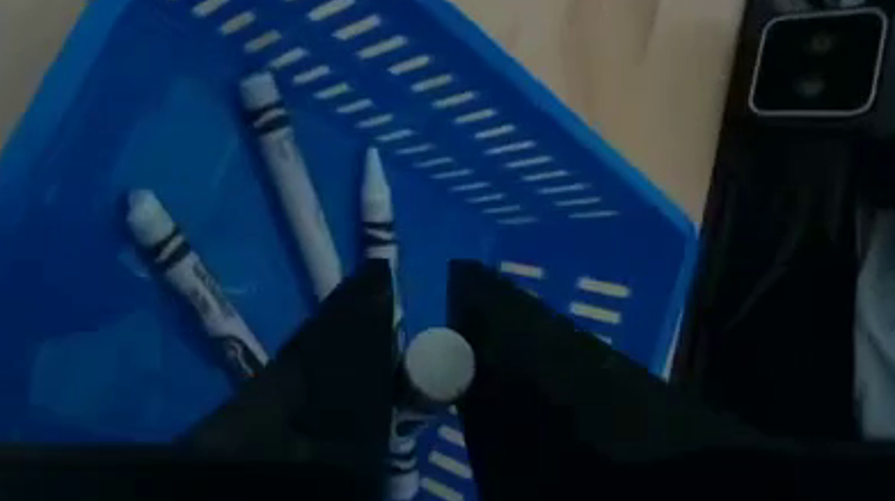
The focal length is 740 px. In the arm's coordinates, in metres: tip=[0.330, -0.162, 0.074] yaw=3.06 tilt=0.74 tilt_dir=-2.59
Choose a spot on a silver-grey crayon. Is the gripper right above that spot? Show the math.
Silver-grey crayon: at (429, 362)
Where the gripper would land: (211, 265)
Offset right in the picture ≈ -0.015 m (measured in the arm's xy plane; from this camera angle, the point appears right of the landing spot)
Offset up in the picture ≈ -0.005 m
Picture right, in the arm's axes = (cos(yaw), sin(yaw)) = (cos(3.06), sin(3.06)) = (-0.997, 0.082)
Picture up, in the arm's axes = (-sin(yaw), cos(yaw)) = (-0.082, -0.997)
Move = offset right · picture right + offset up · picture up = -0.015 · (-0.997, 0.082) + (-0.005) · (-0.082, -0.997) = (0.015, 0.004) m
New position = tip + move = (0.330, -0.162) + (0.015, 0.004) = (0.345, -0.158) m
Distance to move = √(0.015² + 0.004²) = 0.016 m
Lined up (within 0.02 m)? 0.016 < 0.02, so yes
